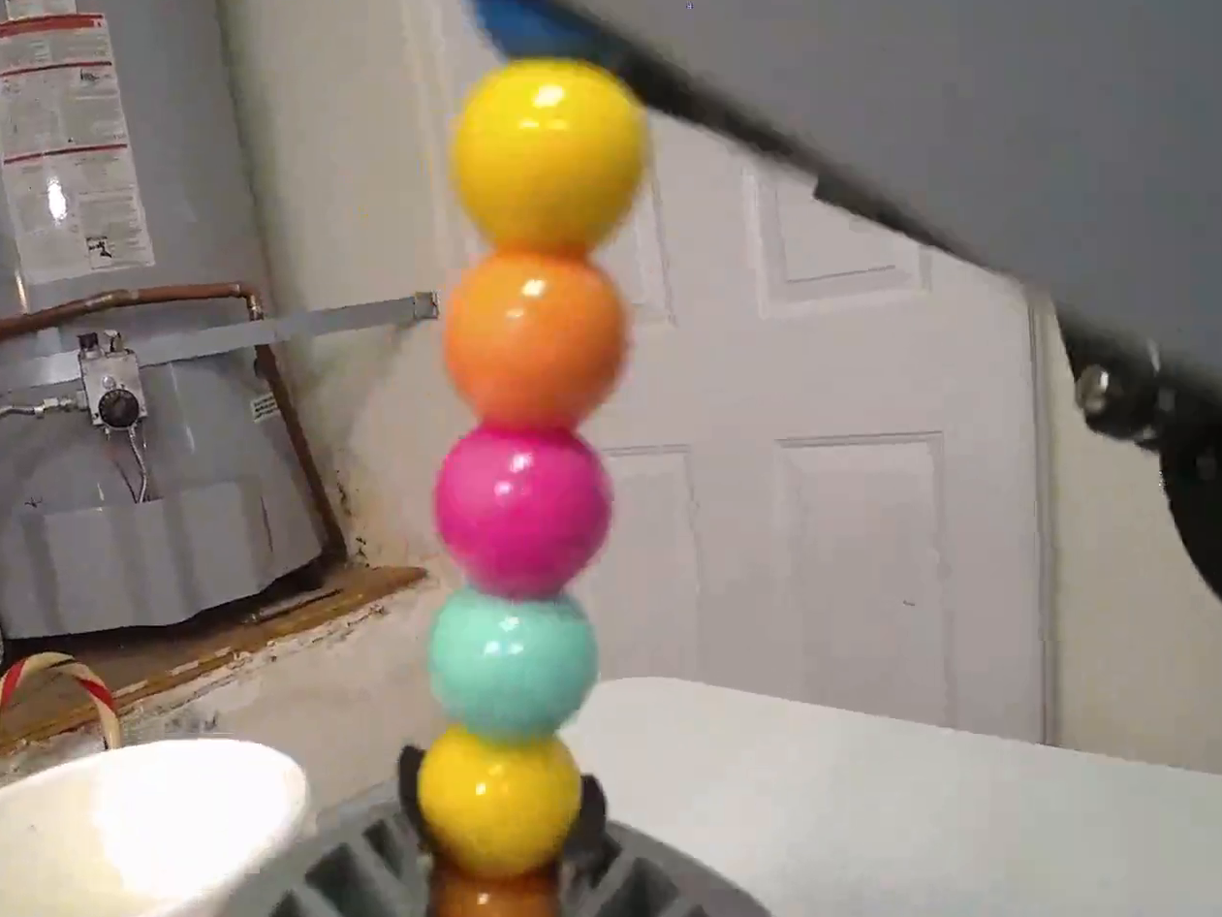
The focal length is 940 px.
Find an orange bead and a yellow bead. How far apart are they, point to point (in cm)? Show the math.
Orange bead: pixel (538, 326), depth ≈ 7.9 cm
Yellow bead: pixel (547, 132), depth ≈ 7.4 cm
Difference in the image plane ≈ 1.5 cm
Depth difference = 7.9 - 7.4 = 0.5 cm
Distance = √(difference in the image plane² + depth difference²) = √(1.5² + 0.5²) = 1.6 cm
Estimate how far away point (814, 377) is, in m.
1.218
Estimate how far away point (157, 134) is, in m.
1.378
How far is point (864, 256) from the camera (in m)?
1.134
